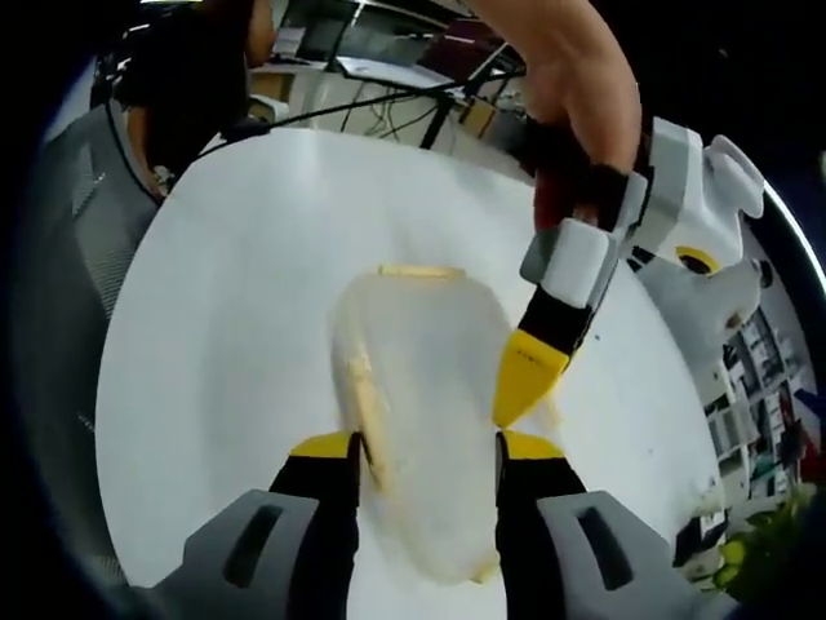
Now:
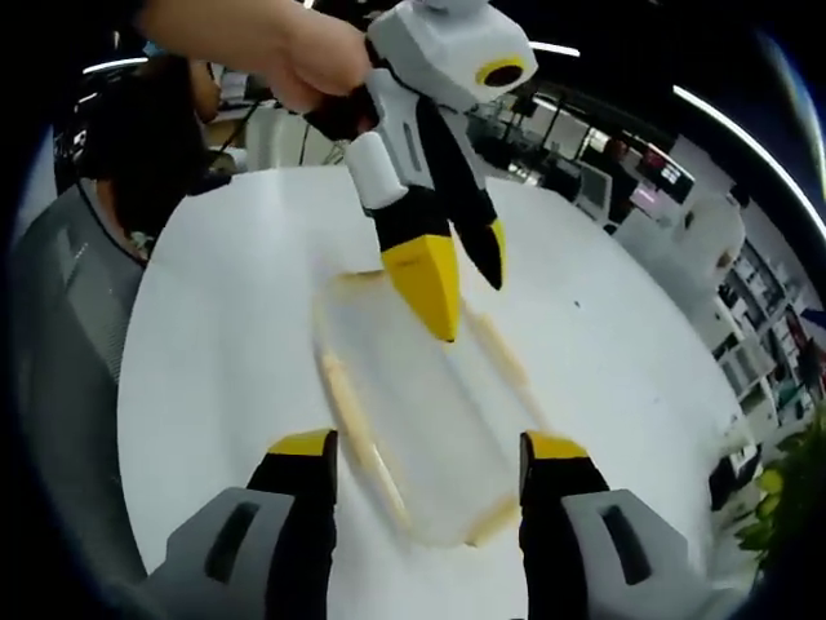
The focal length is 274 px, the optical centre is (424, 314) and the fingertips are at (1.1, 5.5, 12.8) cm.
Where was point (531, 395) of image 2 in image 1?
[559, 436]
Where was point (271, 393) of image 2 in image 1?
[278, 381]
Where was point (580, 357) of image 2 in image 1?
[594, 394]
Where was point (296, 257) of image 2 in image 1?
[329, 233]
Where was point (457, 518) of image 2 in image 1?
[463, 552]
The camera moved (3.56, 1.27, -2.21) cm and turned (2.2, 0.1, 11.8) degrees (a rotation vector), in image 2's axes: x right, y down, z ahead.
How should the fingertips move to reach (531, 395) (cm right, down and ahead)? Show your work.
In image 1: (559, 436)
Lens distortion: too large to triangulate
Estimated depth ≈ 24.4 cm
Right of the camera ≈ 10.4 cm
Down from the camera ≈ 7.9 cm
From the fingertips = (right, down, depth) - fingertips = (10.4, 7.9, 24.4) - (1.1, 5.5, 12.8) = (9.3, 2.4, 11.6) cm
Between the fingers? no
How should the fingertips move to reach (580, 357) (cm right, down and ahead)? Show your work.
In image 1: (594, 394)
Lens distortion: too large to triangulate
Estimated depth ≈ 30.2 cm
Right of the camera ≈ 19.5 cm
Down from the camera ≈ 5.4 cm
From the fingertips = (right, down, depth) - fingertips = (19.5, 5.4, 30.2) - (1.1, 5.5, 12.8) = (18.4, -0.1, 17.4) cm
Between the fingers? no
